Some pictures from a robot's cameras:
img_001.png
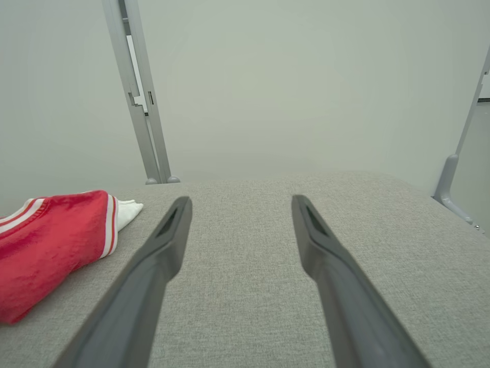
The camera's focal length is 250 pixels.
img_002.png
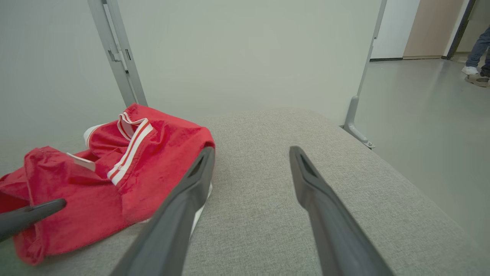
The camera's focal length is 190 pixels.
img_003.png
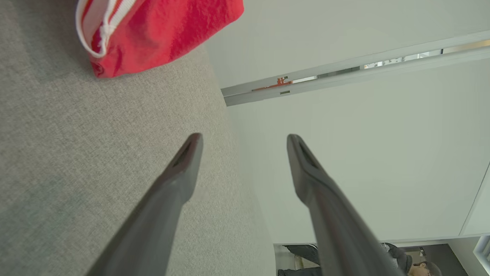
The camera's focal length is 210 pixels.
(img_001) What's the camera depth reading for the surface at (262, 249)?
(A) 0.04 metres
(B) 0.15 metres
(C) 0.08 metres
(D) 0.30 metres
D

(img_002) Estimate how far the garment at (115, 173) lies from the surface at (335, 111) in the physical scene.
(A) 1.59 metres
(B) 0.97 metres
B

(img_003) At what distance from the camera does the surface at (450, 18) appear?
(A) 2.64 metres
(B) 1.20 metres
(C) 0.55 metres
C

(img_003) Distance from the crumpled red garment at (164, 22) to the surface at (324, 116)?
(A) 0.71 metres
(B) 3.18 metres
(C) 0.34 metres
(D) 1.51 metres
A

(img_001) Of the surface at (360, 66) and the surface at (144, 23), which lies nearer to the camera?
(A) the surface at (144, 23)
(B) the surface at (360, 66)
A

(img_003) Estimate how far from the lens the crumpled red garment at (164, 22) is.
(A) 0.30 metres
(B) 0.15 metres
B

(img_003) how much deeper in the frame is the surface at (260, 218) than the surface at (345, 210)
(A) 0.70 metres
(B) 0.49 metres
B

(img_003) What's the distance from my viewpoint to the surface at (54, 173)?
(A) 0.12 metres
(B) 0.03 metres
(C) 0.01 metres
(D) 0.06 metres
A

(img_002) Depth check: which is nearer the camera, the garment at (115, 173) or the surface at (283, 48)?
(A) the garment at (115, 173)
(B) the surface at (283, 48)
A

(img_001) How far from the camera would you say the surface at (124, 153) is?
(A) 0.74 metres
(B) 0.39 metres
A

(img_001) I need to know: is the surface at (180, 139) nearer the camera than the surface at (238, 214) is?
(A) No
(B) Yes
A

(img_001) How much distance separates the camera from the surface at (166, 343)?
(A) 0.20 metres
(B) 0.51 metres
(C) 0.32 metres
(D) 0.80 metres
A

